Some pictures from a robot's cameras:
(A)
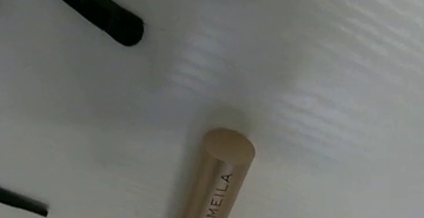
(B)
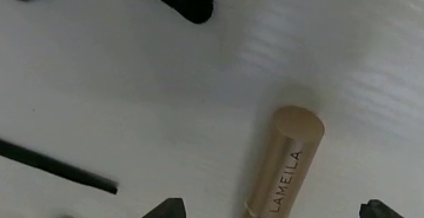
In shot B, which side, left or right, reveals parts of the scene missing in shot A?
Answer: Left.
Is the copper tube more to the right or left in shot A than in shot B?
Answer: Left.
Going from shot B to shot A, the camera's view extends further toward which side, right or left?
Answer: Right.
